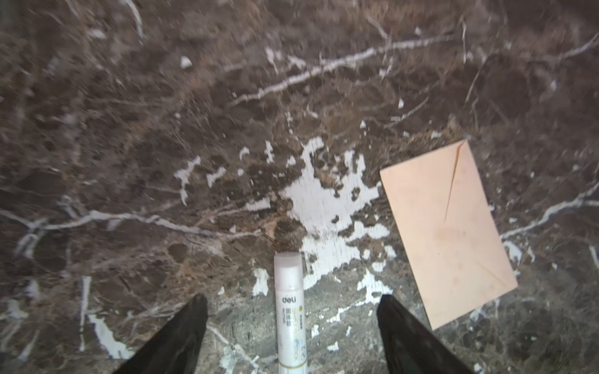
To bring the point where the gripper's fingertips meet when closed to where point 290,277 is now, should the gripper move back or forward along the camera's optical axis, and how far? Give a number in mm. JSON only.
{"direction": "forward", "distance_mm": 85}

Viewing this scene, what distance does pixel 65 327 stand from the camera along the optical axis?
172 mm

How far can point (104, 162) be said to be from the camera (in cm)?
18.8

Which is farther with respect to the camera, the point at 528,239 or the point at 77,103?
the point at 528,239

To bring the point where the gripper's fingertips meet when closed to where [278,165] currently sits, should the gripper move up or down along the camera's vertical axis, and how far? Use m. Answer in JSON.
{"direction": "up", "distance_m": 0.070}

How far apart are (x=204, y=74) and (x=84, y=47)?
0.109m

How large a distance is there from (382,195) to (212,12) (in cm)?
24.9

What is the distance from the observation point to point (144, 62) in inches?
7.91

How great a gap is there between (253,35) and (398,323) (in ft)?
0.831

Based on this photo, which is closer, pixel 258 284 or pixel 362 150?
pixel 258 284

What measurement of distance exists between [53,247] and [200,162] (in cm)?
13.5

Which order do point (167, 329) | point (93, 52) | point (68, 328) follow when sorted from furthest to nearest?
point (93, 52) > point (68, 328) > point (167, 329)

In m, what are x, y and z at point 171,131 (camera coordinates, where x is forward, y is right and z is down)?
(0.198, -0.113, -0.048)

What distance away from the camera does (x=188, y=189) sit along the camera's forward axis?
0.195m

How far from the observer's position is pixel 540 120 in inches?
10.17

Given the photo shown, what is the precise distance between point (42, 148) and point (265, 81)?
0.672ft

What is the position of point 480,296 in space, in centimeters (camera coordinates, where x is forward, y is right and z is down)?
(22.2, 20.0, 11.0)

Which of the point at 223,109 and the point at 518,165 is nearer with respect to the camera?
the point at 223,109

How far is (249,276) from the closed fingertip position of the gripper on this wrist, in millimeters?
112

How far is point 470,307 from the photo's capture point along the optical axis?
22.0cm

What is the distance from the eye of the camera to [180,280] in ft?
0.613

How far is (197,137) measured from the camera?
0.659ft

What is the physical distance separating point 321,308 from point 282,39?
26.0 cm

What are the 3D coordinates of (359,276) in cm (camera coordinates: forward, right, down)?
(20.9, 6.8, 8.5)

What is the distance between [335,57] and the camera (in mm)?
229

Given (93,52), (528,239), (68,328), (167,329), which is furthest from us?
(528,239)

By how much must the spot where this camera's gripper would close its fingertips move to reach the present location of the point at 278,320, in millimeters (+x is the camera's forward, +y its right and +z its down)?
(84, -10, 56)
